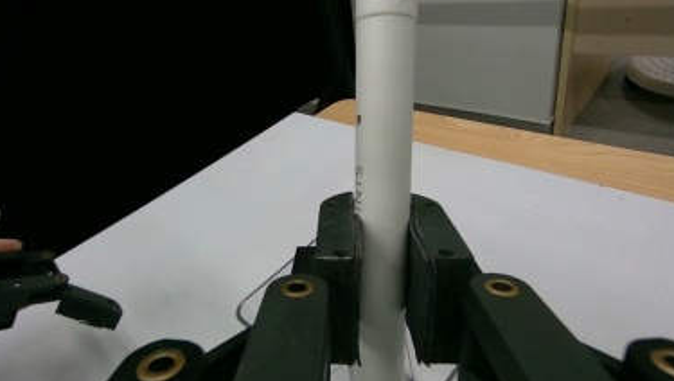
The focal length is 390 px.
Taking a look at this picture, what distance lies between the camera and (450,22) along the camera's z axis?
144.8cm

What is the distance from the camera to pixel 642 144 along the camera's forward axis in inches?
49.76

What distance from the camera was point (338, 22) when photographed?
983mm

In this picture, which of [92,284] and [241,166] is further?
[241,166]

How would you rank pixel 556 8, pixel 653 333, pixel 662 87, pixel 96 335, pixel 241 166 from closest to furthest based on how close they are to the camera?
pixel 653 333 → pixel 96 335 → pixel 241 166 → pixel 556 8 → pixel 662 87

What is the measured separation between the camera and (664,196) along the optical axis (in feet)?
1.06

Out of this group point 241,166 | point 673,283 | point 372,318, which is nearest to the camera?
point 372,318

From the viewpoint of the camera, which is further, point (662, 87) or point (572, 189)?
point (662, 87)

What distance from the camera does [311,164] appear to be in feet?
1.49

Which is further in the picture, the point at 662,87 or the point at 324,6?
the point at 662,87

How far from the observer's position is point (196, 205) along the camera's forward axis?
17.27 inches

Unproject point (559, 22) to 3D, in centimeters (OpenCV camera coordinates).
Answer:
(69.7, -52.6, 121.6)

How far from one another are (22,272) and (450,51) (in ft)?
5.00

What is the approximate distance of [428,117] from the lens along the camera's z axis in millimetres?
519

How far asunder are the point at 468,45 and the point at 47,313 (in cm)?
148.0

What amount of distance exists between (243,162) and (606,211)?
38.5 cm

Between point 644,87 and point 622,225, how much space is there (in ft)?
5.02

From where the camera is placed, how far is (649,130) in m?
1.31

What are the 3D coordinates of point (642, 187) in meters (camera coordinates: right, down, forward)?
(0.268, -0.002, 0.335)

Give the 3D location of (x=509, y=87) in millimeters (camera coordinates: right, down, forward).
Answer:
(636, -380, 1432)

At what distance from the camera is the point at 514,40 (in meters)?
1.33

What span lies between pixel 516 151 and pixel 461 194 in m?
0.11

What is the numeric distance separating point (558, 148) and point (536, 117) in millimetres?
1163
